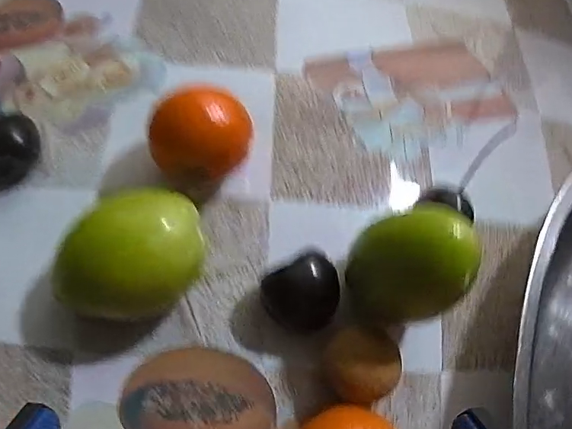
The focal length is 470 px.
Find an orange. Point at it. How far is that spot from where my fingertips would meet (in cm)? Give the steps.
Where the fingertips would meet: at (250, 391), depth ≈ 13.1 cm
Orange: at (198, 127), depth ≈ 14.5 cm
Forward = object depth - fingertip depth = 14.5 - 13.1 = 1.4 cm
Right of the fingertips ≈ -1.7 cm
Down from the fingertips ≈ -8.1 cm
Straight-line distance = √(forward² + right² + down²) = √(1.4² + (-1.7)² + (-8.1)²) = 8.4 cm
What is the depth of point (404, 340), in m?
0.164
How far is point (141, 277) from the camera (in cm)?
13.4
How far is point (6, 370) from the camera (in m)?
0.152
